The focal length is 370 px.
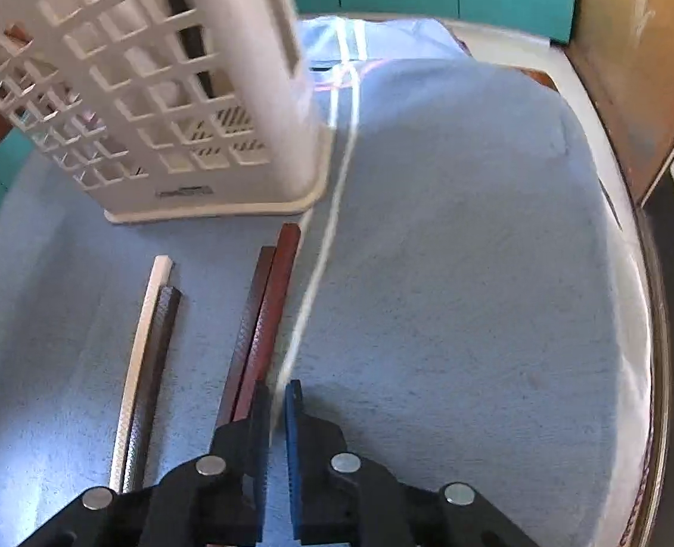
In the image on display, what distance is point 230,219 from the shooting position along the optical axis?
0.164 metres

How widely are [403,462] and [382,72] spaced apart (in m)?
0.188

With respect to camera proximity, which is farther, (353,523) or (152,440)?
(152,440)

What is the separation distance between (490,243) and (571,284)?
35 millimetres

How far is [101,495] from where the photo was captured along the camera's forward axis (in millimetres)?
55

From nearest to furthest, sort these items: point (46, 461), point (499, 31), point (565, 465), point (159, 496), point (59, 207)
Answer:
point (159, 496), point (565, 465), point (46, 461), point (59, 207), point (499, 31)

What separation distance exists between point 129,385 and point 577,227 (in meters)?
0.193

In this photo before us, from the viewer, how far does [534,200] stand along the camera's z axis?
0.431ft

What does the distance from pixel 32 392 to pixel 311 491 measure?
16.1 cm

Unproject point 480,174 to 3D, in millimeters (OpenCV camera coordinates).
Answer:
(60, -41, 140)

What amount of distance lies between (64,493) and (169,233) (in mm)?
137

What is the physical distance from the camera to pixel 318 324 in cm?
13.2

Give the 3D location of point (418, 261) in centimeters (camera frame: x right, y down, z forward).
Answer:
(3.0, -0.5, 13.3)

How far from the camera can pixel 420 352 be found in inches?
4.68

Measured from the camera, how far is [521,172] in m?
0.140

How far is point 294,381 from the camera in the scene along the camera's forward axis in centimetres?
11.8

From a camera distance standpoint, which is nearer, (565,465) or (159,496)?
(159,496)

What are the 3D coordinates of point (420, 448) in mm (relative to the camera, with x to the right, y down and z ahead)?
(28, 54, 104)

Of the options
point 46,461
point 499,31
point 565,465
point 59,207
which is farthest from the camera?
point 499,31

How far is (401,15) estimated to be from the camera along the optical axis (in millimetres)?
1059

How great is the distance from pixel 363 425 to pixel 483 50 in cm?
123.5

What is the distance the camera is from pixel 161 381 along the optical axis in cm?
13.0
